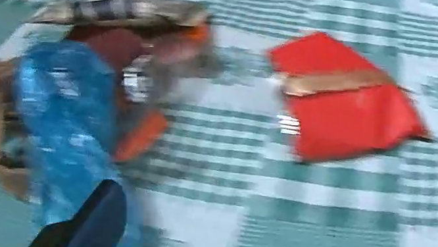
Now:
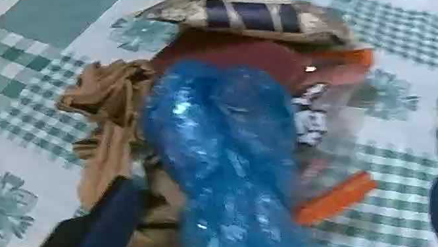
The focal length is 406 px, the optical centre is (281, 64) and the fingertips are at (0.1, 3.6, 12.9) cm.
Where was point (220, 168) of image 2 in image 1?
[48, 115]
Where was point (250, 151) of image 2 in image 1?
[68, 101]
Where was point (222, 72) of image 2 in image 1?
[54, 48]
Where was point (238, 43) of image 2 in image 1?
[99, 33]
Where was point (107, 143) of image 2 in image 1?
out of view
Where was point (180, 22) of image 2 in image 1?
[53, 22]
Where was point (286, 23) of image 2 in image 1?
[126, 11]
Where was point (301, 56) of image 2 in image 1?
[148, 38]
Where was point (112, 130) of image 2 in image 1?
[1, 105]
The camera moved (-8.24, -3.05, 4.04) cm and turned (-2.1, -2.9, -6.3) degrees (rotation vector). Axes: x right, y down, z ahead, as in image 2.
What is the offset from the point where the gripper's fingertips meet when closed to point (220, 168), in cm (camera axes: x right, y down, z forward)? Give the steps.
In image 1: (48, 115)
Lens distortion: too large to triangulate
Depth ~ 13.2 cm
Right of the camera ~ -2.1 cm
Down from the camera ~ 3.5 cm
Offset = (right, down, depth) - fingertips = (-2.1, 3.5, 13.2) - (0.1, 3.6, 12.9) = (-2.2, -0.1, 0.3) cm
Would closing now pinch that exact spot? maybe
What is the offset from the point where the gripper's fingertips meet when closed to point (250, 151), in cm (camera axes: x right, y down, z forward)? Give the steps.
In image 1: (68, 101)
Lens distortion: too large to triangulate
Depth ~ 13.6 cm
Right of the camera = (x - centre x) * depth / focal length = (250 - 281) * 13.6 / 406 = -1.0 cm
Down from the camera = (y - centre y) * depth / focal length = (151 - 64) * 13.6 / 406 = 2.9 cm
Offset = (right, down, depth) - fingertips = (-1.0, 2.9, 13.6) - (0.1, 3.6, 12.9) = (-1.1, -0.7, 0.7) cm
Would closing now pinch that exact spot? maybe
